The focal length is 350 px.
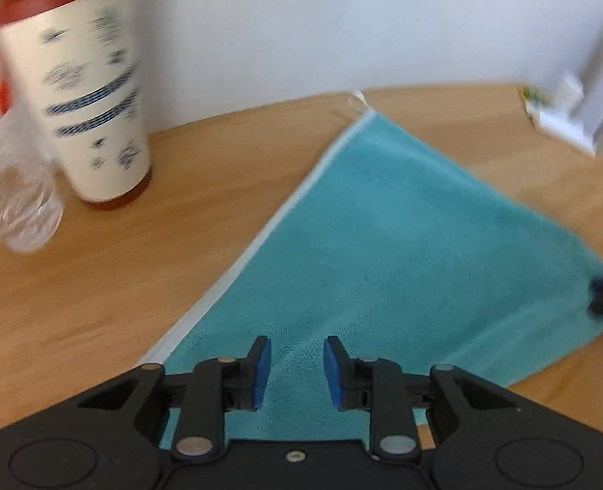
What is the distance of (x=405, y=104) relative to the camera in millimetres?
342

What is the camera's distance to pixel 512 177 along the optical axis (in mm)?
319

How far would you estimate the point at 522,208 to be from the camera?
291 millimetres

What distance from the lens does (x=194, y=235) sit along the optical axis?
22.5 centimetres

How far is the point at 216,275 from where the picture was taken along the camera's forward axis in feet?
0.694

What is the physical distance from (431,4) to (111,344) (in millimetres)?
402

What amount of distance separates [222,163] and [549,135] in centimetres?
44.4

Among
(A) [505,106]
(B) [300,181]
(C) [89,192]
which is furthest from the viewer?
(A) [505,106]

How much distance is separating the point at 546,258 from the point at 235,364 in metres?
0.306

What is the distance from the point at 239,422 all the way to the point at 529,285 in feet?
0.829

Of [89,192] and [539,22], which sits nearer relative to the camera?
[89,192]

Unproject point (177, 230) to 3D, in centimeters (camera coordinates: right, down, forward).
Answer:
(-8.5, -1.0, 22.6)

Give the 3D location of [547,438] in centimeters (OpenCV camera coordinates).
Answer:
(5.1, 3.9, 4.9)

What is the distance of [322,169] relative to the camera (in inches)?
10.55

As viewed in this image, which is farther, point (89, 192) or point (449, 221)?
point (449, 221)

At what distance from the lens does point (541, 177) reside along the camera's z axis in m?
0.332

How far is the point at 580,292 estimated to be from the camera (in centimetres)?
25.0

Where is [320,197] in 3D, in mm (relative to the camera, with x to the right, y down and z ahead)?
(14, -36, 255)

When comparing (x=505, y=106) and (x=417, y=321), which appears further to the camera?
(x=505, y=106)

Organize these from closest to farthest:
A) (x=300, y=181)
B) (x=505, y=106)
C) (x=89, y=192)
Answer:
1. (x=89, y=192)
2. (x=300, y=181)
3. (x=505, y=106)

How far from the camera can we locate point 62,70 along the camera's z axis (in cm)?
12.4

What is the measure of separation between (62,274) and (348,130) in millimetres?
260

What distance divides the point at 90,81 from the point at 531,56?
571 millimetres
